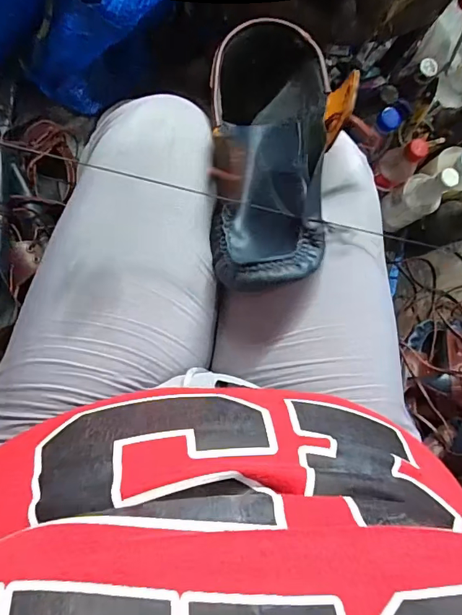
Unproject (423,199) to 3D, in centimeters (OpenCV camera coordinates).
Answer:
(30.5, -17.1, 69.6)

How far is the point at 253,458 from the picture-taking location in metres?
0.198

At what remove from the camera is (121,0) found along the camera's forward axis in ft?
1.696

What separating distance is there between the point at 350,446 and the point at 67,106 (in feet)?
2.480

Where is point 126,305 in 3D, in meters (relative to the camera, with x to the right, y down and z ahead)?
(-0.072, -0.001, 0.304)

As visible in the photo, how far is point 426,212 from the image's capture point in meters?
0.710

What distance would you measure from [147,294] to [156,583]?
0.206 m

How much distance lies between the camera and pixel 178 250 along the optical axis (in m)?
0.324

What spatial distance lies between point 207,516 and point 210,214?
24.0 cm

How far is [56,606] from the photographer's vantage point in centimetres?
12.0

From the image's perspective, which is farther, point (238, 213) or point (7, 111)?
point (7, 111)

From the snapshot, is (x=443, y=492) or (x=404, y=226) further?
(x=404, y=226)

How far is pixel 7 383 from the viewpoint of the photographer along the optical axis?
12.23 inches

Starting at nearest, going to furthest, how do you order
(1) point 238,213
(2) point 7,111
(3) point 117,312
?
1. (3) point 117,312
2. (1) point 238,213
3. (2) point 7,111

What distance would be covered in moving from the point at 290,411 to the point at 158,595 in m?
0.119

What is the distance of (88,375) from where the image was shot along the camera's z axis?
0.965 ft

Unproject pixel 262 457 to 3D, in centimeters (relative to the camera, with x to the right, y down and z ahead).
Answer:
(1.4, 6.8, 19.9)

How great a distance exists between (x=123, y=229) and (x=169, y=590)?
23.1 centimetres

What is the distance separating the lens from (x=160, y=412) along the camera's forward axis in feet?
0.723

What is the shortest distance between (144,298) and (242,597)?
212 mm

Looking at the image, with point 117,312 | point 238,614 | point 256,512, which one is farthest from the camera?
point 117,312

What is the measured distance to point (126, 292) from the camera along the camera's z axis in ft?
0.997

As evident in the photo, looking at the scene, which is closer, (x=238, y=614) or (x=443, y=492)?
(x=238, y=614)
